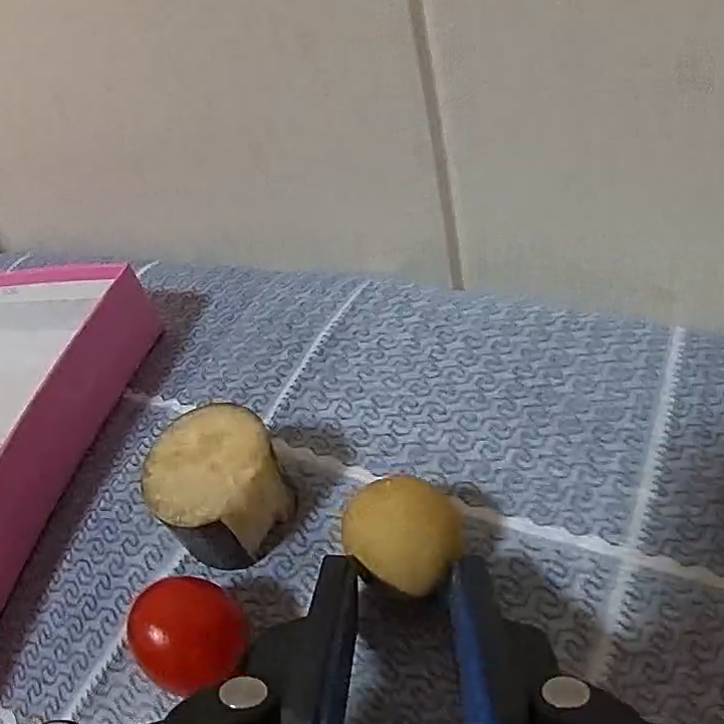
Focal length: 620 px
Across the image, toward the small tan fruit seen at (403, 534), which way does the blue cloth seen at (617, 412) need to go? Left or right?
left

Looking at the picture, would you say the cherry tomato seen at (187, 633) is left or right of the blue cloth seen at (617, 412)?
left

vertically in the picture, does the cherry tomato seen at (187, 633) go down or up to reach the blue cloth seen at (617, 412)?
up

